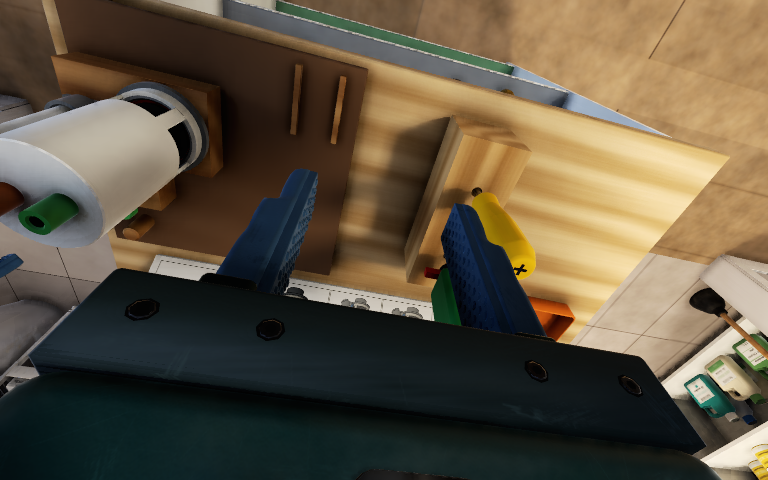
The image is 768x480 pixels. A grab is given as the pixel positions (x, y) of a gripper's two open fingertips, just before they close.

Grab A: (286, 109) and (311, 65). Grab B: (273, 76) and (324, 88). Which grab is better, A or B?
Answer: B

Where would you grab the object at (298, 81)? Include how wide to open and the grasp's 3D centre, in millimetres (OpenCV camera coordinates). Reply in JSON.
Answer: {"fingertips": [[283, 96], [311, 102]], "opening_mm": 28, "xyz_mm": [-90, -146, 350]}

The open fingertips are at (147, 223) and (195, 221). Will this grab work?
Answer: No

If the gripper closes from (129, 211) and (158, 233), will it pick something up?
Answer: Yes

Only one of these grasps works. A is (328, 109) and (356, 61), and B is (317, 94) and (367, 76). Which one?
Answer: B

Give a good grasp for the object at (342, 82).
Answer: [[325, 107], [352, 113]]

